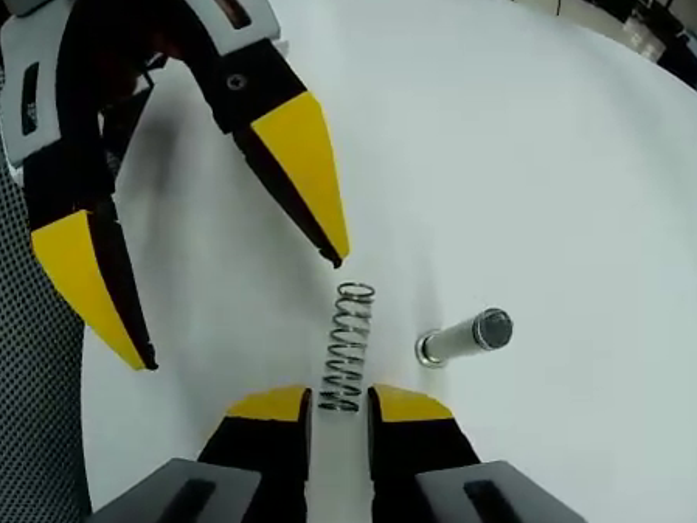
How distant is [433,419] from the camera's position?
0.082 metres

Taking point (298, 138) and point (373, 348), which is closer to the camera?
point (298, 138)

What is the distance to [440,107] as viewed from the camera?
18.5 cm

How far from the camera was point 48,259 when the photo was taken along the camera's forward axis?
61mm

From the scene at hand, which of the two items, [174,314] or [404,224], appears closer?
[174,314]

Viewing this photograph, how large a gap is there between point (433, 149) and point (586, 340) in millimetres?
134

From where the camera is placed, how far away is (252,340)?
129 millimetres

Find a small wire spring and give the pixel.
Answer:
(346,342)

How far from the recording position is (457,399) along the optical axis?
0.124m

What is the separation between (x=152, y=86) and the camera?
18.9 cm

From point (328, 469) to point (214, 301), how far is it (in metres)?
0.086

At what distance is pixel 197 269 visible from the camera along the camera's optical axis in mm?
140

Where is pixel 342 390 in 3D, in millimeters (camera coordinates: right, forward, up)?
(-2, 123, -51)

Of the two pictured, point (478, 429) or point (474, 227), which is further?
point (474, 227)

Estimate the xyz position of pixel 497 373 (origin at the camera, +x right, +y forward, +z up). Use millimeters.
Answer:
(66, 129, -49)

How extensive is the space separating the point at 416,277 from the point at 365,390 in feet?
0.176

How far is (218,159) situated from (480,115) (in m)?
0.163

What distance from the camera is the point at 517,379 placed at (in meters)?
0.128
